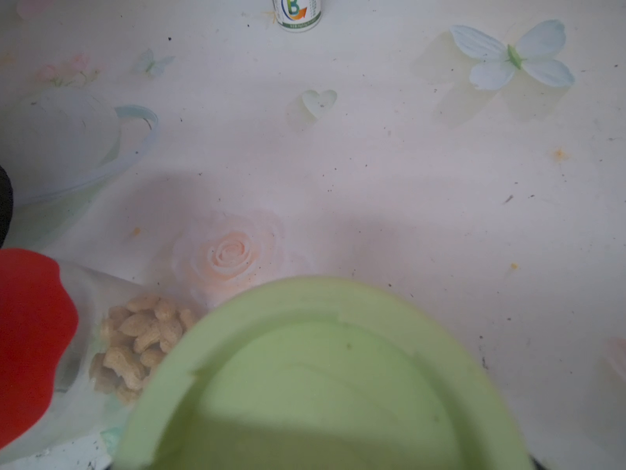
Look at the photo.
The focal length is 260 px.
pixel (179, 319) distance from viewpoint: 0.191 m
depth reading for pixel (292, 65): 0.275 m
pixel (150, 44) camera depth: 0.310 m
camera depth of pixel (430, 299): 0.183 m
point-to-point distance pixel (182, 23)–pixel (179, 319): 0.314 m
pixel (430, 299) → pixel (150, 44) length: 0.380 m
